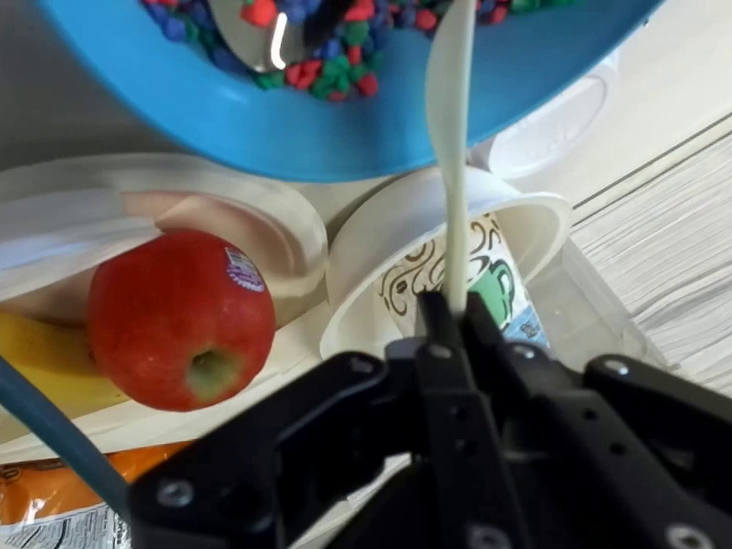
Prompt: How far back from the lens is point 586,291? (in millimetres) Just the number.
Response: 460

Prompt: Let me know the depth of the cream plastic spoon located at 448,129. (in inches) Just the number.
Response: 5.9

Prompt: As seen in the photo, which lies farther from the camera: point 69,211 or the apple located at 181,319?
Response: apple located at 181,319

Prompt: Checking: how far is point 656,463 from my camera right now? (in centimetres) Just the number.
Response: 8.7

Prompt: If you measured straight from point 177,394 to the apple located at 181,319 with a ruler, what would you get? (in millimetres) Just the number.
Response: 33

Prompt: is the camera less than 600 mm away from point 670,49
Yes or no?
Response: yes

